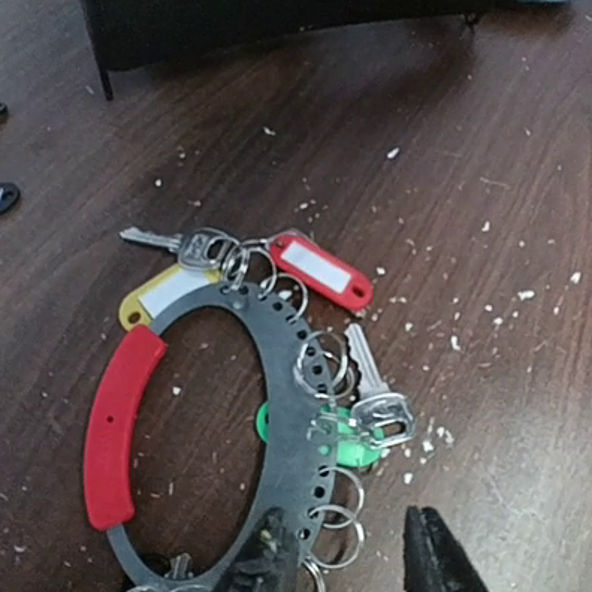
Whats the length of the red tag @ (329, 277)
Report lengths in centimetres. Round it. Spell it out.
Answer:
Five centimetres
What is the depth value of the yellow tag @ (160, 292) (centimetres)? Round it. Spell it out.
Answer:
Twenty-one centimetres
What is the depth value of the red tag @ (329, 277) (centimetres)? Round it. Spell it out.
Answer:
Twenty-one centimetres
